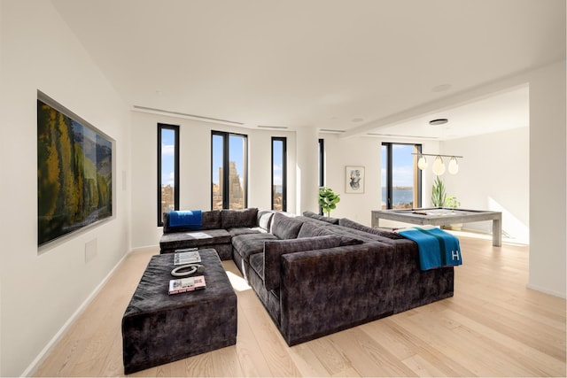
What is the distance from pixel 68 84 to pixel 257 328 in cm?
285

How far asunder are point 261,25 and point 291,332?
2.67 meters

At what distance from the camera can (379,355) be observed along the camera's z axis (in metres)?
1.83

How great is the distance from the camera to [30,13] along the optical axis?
1.70m

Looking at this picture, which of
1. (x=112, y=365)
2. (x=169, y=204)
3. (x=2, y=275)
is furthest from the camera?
(x=169, y=204)

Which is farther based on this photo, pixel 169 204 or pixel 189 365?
pixel 169 204

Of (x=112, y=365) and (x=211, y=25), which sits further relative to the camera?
(x=211, y=25)

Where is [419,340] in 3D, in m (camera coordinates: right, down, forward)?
(1.13, 1.26, 2.01)

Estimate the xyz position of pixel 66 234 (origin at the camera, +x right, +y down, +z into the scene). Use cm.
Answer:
(-196, 41, 218)

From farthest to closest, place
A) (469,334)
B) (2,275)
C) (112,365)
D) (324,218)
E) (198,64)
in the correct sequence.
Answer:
(324,218) → (198,64) → (469,334) → (112,365) → (2,275)

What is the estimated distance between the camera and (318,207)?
19.9 ft

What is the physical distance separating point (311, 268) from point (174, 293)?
44.1 inches

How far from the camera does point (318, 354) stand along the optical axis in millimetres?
1851

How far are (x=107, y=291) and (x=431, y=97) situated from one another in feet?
18.0

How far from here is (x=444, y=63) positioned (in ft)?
9.41

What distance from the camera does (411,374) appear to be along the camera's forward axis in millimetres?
1639

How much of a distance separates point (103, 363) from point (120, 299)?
114 centimetres

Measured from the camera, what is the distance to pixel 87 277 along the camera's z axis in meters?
2.64

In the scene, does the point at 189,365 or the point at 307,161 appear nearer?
the point at 189,365

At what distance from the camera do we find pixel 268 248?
2.13m

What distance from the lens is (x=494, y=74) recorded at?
10.3 ft

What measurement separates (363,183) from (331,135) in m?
1.75

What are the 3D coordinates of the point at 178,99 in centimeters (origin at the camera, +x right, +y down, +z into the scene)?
(-176, -150, 406)
